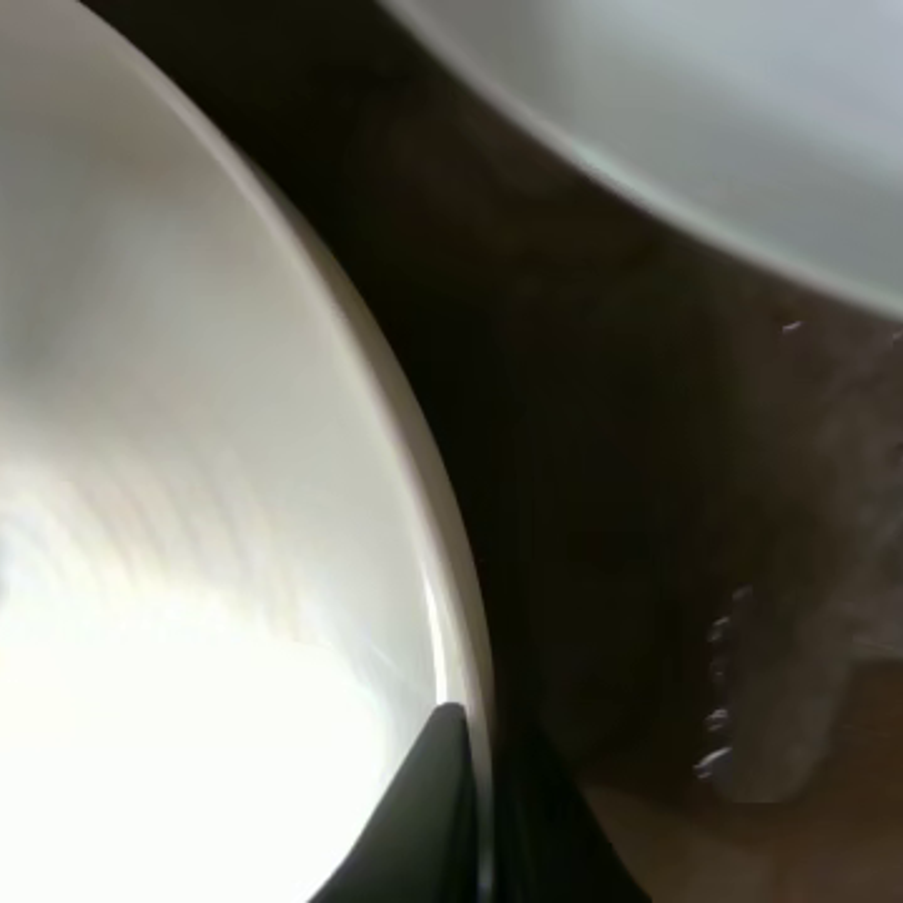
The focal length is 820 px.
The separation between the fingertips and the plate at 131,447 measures 6 centimeters.
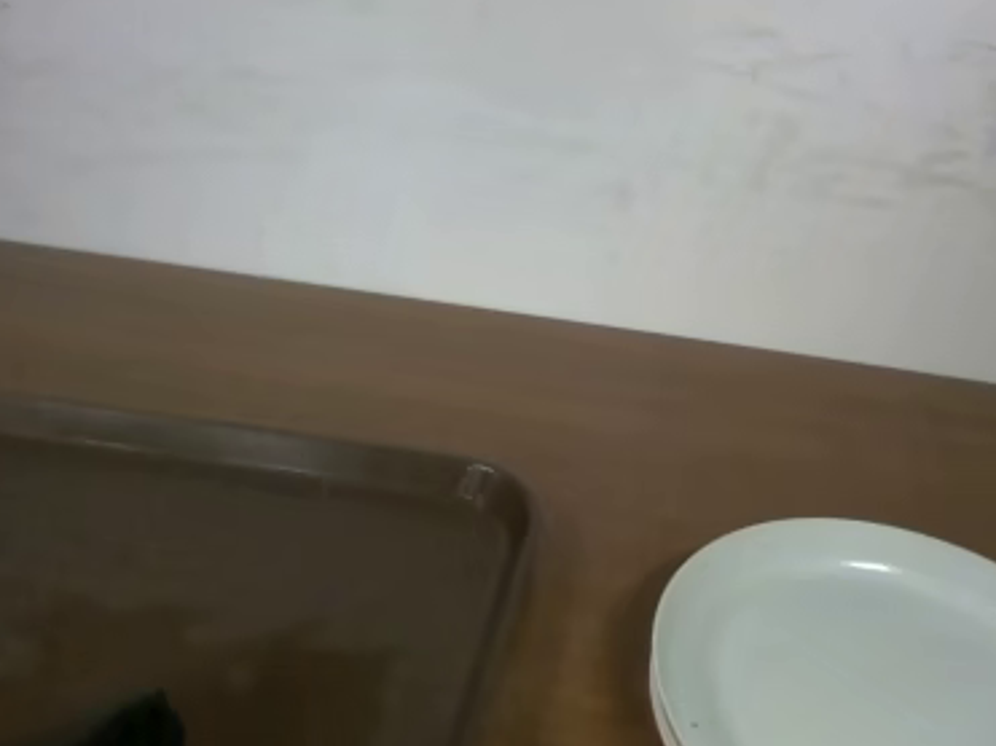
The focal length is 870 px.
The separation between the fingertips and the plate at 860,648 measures 28 centimeters.
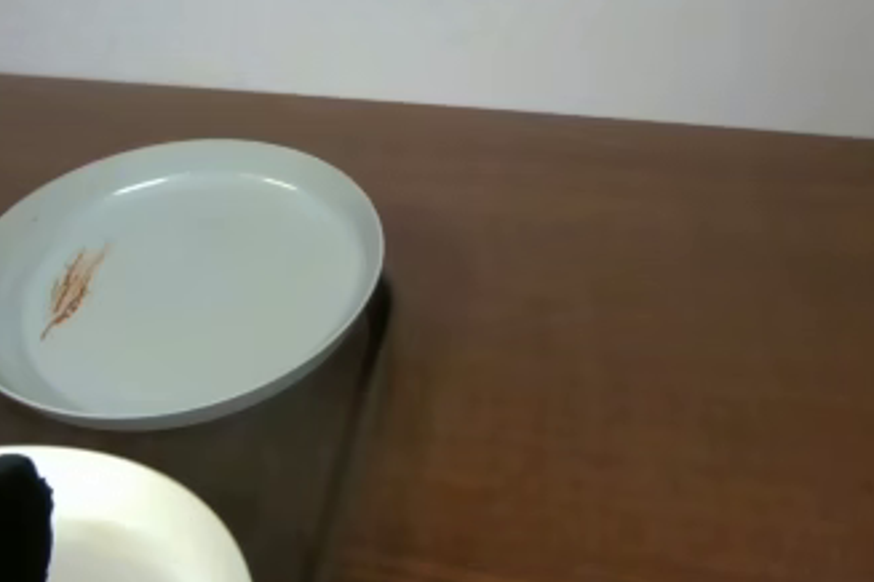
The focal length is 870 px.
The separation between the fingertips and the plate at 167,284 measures 34 centimeters.
